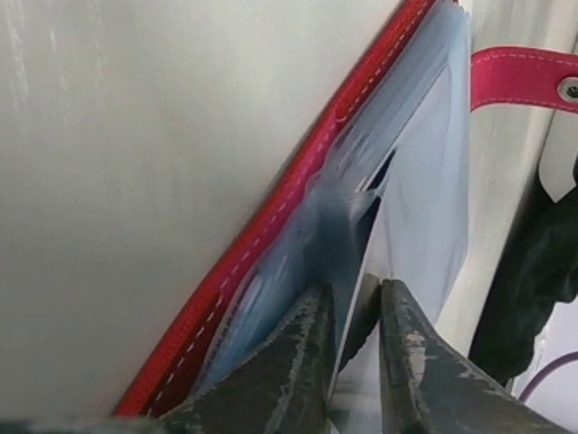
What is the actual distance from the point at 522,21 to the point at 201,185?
192 mm

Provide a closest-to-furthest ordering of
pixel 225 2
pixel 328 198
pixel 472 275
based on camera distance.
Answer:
pixel 225 2 → pixel 328 198 → pixel 472 275

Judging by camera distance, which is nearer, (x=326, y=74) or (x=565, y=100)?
(x=326, y=74)

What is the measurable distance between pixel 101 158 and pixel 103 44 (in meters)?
0.01

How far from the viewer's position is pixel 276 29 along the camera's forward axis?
4.33 inches

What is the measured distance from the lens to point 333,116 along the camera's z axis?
132 millimetres

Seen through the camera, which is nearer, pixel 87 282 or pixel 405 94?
pixel 87 282

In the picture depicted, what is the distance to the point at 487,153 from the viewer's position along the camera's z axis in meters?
0.26

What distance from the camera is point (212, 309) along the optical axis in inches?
4.47

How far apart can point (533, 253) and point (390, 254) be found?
237 mm

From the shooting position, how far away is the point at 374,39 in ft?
0.47

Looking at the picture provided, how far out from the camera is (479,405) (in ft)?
0.26

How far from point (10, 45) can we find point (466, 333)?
29.7 centimetres

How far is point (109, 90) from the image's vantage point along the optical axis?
8.3cm

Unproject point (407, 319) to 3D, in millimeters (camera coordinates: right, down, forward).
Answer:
(19, 17, 112)

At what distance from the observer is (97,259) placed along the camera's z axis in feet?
0.30

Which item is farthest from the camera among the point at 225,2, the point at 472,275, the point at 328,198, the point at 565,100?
the point at 472,275

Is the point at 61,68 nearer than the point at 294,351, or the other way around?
the point at 61,68

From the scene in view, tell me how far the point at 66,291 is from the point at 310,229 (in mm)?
52

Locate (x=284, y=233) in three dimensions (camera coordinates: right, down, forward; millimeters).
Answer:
(0, 3, 123)

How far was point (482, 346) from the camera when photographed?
1.186 ft

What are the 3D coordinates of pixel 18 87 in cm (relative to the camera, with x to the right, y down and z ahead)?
(-2.7, -1.3, 7.3)

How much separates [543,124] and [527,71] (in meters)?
0.18
